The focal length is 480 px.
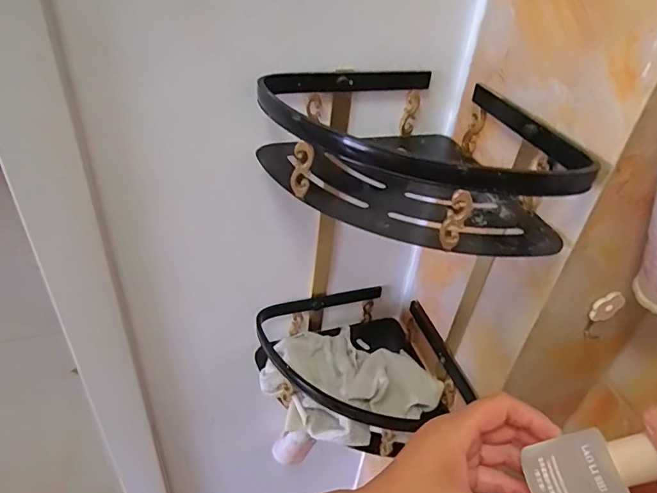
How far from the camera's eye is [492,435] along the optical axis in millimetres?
321

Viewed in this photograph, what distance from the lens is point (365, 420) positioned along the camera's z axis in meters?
0.530

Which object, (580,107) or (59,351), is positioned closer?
(580,107)

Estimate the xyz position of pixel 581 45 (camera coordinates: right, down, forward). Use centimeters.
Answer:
(19.1, -15.2, 36.3)

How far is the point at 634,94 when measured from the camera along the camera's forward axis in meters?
0.324

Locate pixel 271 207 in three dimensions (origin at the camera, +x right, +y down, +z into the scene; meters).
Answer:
(-0.073, -0.049, 0.612)

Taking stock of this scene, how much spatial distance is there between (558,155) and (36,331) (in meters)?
1.849

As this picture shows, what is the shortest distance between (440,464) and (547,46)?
1.092ft

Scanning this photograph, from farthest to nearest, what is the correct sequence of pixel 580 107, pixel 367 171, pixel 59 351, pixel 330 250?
pixel 59 351
pixel 330 250
pixel 367 171
pixel 580 107

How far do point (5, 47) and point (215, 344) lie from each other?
472mm

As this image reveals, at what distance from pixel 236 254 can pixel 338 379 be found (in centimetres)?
21.8

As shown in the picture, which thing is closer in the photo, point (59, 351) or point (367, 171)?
point (367, 171)

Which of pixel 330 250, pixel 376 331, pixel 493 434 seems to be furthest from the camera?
pixel 376 331

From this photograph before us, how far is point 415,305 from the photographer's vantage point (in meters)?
0.659

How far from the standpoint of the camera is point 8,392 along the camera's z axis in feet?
5.569

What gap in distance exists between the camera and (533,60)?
411 mm

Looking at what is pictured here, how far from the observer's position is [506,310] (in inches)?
19.37

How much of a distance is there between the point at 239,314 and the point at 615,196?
19.61 inches

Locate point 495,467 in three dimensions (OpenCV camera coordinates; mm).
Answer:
(115, 152, 332)

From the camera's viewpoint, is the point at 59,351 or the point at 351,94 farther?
the point at 59,351

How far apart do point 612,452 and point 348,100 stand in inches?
14.20

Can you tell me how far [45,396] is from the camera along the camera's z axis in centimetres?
171.5

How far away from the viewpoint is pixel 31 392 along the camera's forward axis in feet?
5.642
